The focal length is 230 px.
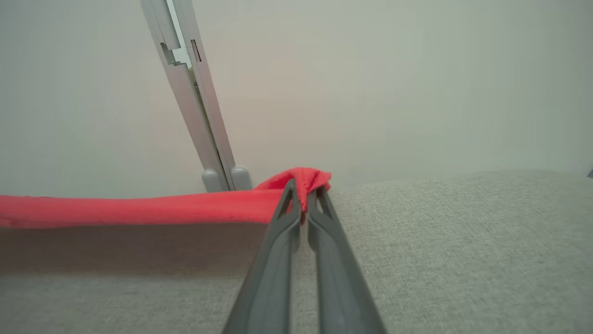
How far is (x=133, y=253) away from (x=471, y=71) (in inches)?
22.86

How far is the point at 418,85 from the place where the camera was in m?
0.436

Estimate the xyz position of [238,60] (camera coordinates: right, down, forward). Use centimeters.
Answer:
(-10.3, -18.9, 40.8)

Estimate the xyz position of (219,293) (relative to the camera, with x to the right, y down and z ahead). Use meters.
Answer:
(-0.049, 0.083, 0.147)

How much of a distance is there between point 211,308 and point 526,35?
24.42 inches

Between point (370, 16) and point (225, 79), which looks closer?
point (370, 16)

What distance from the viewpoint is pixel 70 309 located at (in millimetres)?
142

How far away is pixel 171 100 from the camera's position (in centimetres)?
44.1

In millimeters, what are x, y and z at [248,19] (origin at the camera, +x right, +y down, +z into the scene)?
(-79, -243, 373)

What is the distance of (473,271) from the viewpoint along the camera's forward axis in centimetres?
14.6

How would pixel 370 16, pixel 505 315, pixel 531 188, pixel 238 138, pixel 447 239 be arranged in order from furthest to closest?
pixel 238 138 > pixel 370 16 > pixel 531 188 > pixel 447 239 > pixel 505 315

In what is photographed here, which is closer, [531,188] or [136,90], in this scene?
[531,188]

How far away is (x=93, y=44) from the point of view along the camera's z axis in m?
0.382

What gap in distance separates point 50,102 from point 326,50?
1.808 ft

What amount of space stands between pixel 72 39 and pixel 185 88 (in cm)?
20.1

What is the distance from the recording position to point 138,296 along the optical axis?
0.149 m

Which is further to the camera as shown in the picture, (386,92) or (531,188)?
(386,92)

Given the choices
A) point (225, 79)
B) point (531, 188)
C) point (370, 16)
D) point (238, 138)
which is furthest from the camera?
point (238, 138)

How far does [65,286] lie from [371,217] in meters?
0.243

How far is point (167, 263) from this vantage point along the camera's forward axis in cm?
17.3

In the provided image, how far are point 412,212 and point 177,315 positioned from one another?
192mm

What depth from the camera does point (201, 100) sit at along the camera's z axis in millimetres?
457

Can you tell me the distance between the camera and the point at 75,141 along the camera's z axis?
1.574 ft
